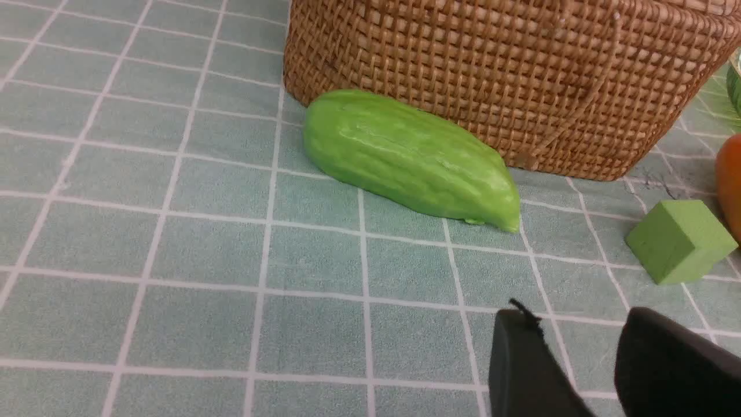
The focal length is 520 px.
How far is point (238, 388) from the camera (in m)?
0.208
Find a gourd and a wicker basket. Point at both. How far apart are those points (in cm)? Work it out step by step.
Gourd: pixel (408, 156), depth ≈ 27.5 cm
Wicker basket: pixel (492, 76), depth ≈ 27.9 cm
Gap across the image ≈ 6.2 cm
Depth gap = 27.9 − 27.5 = 0.4 cm
Total distance = √(gap across the image² + depth gap²) = √(6.2² + 0.4²) = 6.2 cm
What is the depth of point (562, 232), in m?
0.333
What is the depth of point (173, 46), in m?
0.362
